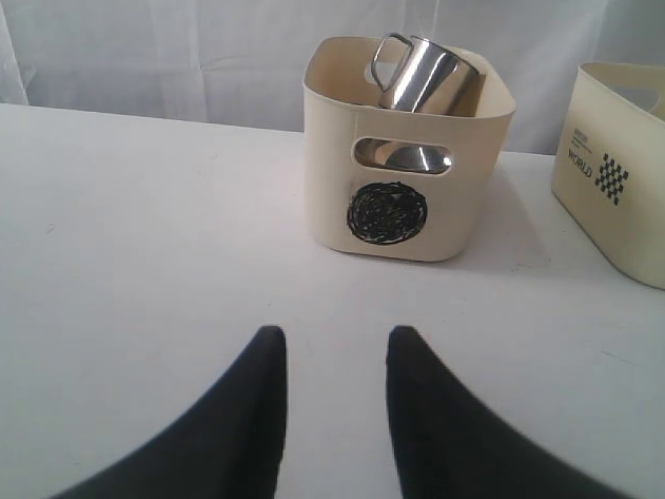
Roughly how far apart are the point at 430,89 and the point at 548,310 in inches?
9.65

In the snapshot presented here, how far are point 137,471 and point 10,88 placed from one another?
0.867 meters

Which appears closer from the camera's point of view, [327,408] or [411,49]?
[327,408]

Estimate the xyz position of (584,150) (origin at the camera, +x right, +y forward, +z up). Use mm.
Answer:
(265, 547, 104)

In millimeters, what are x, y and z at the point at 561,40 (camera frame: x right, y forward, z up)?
(300, 676, 274)

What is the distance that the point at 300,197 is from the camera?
563mm

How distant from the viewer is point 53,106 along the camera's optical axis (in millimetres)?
769

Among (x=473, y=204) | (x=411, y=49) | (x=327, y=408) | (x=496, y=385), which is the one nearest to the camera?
(x=327, y=408)

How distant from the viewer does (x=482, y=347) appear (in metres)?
0.390

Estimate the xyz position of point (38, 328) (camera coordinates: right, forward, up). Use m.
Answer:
(-0.203, 0.364, -0.054)

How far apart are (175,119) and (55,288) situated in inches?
17.00

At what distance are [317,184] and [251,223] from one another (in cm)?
10.0

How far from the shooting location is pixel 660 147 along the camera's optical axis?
1.387ft

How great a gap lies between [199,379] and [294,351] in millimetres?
66

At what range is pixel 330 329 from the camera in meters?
0.391

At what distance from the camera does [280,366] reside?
0.351 feet

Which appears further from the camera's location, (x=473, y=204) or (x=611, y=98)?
(x=611, y=98)

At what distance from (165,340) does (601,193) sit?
1.394 ft

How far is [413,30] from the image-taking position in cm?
68.3

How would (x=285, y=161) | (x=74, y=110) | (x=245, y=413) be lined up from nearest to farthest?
(x=245, y=413)
(x=285, y=161)
(x=74, y=110)

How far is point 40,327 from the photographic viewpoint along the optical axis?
0.366m

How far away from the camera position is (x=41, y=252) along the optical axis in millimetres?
438

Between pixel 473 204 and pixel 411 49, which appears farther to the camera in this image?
pixel 411 49
